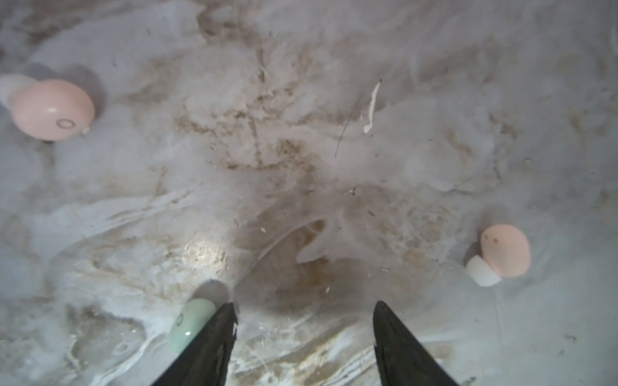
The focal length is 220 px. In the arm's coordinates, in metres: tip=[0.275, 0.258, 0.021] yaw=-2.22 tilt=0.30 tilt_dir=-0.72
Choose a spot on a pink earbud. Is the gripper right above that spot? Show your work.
Pink earbud: at (50, 106)
Spot straight below the gripper: (301, 303)
Error right in the picture ~ -0.080 m
Error up in the picture ~ 0.080 m
Picture right, in the arm's axes = (cos(yaw), sin(yaw)) = (cos(-2.22), sin(-2.22)) = (-0.605, -0.797)
Picture up, in the arm's axes = (-sin(yaw), cos(yaw)) = (0.797, -0.605)
Move = error right * picture right + error up * picture up = -0.080 * (-0.605, -0.797) + 0.080 * (0.797, -0.605) = (0.112, 0.015) m
Goal = tip + move = (0.275, 0.258) + (0.112, 0.015) = (0.387, 0.273) m
Distance to move = sqrt(0.112**2 + 0.015**2) = 0.113 m
Lined up (within 0.02 m)? 0.113 >= 0.02, so no
